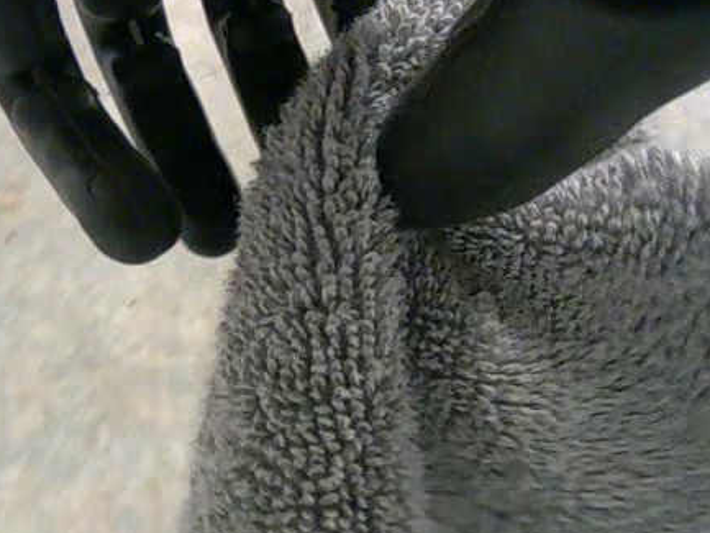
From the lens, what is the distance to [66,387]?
0.565 m

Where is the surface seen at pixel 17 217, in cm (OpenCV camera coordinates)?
(-30.6, -4.5, 56.5)

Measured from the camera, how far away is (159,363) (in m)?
0.591

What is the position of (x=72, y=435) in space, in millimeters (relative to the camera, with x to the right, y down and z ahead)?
(-253, 151, 563)

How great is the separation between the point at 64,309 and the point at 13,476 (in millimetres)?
151

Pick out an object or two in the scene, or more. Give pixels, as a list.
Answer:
- towel (451, 417)

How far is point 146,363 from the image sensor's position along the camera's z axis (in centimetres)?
58.7

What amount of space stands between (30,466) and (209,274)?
23.1 cm

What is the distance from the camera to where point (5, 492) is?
54.3cm

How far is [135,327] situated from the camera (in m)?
0.587

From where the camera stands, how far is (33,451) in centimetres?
55.2

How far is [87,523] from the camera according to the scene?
0.561 m

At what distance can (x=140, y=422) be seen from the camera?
58.2 centimetres

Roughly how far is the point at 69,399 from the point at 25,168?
0.704 feet
